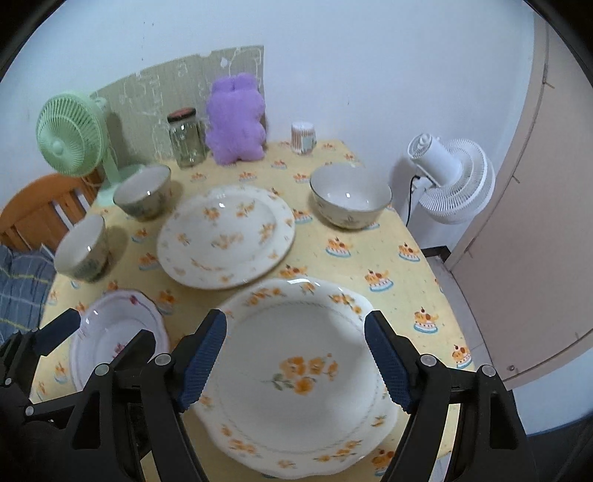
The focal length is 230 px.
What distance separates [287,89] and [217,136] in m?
0.217

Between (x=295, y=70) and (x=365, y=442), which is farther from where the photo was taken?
(x=295, y=70)

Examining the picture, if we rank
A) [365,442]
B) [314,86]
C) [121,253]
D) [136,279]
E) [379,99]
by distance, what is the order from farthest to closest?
1. [379,99]
2. [314,86]
3. [121,253]
4. [136,279]
5. [365,442]

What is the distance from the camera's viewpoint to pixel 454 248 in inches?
43.58

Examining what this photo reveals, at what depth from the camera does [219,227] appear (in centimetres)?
35.2

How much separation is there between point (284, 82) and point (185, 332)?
1.874 ft

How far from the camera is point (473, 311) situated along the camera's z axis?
976 mm

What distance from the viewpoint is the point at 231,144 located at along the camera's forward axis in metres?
0.447

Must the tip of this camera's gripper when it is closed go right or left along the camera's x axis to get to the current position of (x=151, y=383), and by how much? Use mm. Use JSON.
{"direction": "left", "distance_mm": 48}

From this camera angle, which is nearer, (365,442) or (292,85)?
(365,442)

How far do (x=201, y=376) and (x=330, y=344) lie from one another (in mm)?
184

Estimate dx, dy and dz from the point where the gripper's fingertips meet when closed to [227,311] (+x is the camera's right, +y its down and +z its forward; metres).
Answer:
(-0.073, 0.024, 0.102)

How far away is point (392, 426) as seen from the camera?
16.6cm

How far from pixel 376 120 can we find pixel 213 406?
0.739 m

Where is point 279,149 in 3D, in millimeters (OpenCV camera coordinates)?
(-38, -266, 537)

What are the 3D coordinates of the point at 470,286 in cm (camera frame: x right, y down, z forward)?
(99.6, 18.4, 100.0)

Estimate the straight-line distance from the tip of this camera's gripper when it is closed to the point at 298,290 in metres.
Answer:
0.126

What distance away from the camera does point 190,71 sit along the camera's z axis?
37.2cm

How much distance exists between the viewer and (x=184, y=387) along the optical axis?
0.195ft

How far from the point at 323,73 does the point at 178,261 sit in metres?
0.544

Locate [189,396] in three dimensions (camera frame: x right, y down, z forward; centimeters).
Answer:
(-3.6, 4.8, 6.1)

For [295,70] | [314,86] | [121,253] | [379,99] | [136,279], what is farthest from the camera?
[379,99]

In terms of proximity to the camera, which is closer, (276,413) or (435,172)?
(276,413)

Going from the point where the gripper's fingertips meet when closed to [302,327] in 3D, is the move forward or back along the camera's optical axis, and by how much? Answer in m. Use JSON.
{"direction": "forward", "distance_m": 0.113}

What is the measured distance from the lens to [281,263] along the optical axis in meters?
0.313

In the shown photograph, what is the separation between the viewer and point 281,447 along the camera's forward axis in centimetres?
16.2

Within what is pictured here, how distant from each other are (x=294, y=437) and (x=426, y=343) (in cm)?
19.0
